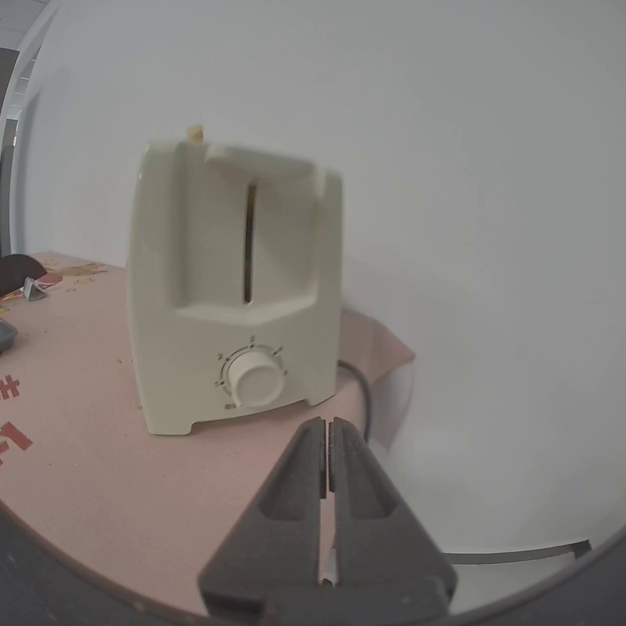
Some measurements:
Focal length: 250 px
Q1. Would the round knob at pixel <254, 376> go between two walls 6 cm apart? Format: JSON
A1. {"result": true}

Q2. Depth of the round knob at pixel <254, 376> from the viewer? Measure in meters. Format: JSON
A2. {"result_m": 0.13}

